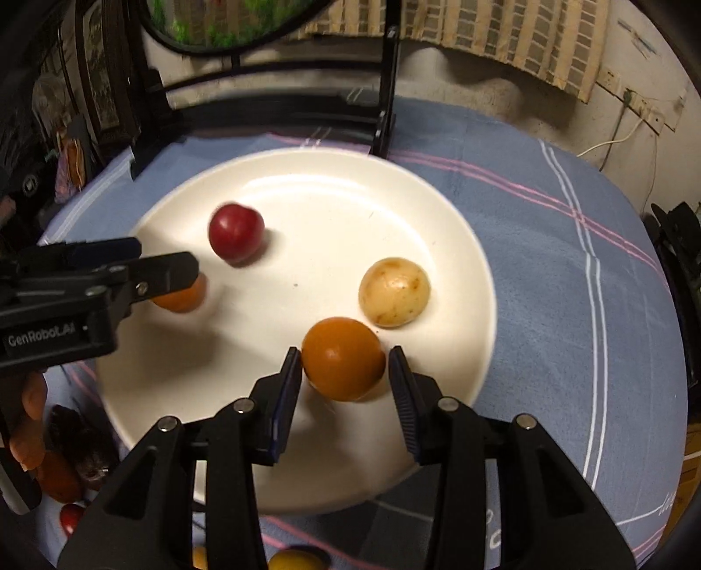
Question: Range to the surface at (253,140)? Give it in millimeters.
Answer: 286 millimeters.

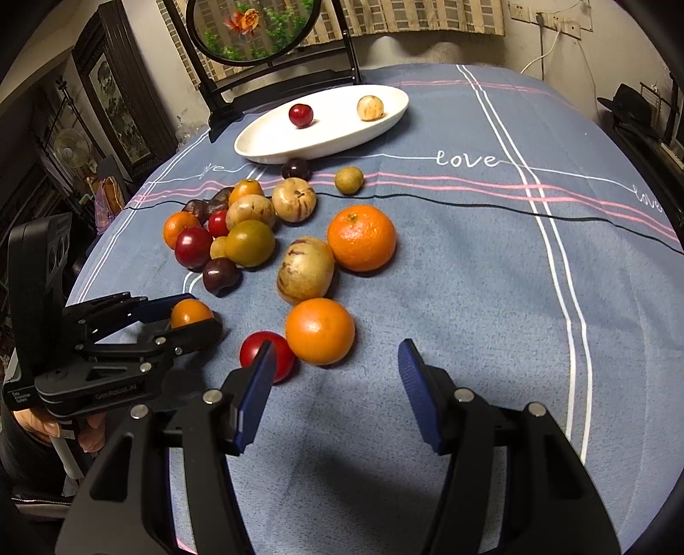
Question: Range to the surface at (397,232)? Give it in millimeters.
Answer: 193 millimeters.

